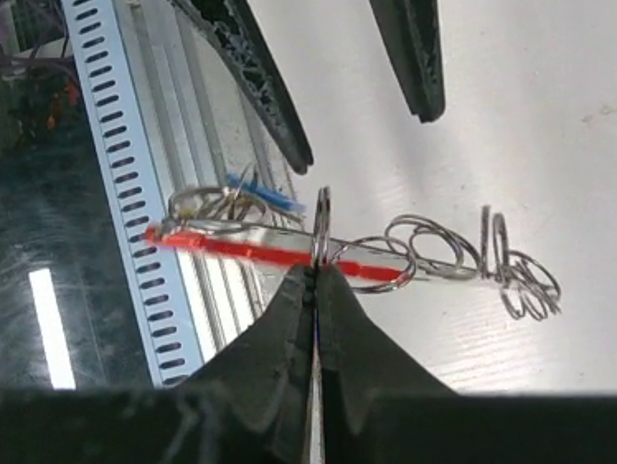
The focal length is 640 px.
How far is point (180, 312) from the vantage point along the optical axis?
0.437 m

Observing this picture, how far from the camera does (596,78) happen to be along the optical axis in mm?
387

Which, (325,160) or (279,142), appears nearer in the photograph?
(279,142)

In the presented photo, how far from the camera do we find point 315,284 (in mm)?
126

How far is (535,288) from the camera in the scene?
39.1 cm

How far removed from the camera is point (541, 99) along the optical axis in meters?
0.393

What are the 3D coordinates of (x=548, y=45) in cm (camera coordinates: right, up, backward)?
(15.0, 11.7, -39.2)

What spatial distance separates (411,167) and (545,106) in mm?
91

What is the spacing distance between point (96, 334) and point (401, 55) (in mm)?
377

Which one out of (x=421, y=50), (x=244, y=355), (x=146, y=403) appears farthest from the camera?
(x=421, y=50)

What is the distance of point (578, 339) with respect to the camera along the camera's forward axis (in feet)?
1.273

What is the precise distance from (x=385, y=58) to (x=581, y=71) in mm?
122

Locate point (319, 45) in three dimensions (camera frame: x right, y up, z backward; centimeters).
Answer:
(0.7, 12.3, -41.9)

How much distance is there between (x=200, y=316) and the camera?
1.422ft

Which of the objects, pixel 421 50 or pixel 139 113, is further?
pixel 139 113

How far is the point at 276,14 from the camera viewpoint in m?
0.424

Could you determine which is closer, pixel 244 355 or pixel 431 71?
pixel 244 355

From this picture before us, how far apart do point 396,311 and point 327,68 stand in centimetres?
16.3

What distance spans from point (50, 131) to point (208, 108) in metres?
0.121

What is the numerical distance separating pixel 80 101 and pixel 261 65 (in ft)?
1.285

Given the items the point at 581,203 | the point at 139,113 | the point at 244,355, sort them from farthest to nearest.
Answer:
1. the point at 139,113
2. the point at 581,203
3. the point at 244,355

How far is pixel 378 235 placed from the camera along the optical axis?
0.410m

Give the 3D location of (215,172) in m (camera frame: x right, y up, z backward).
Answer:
(-0.063, 0.040, -0.434)
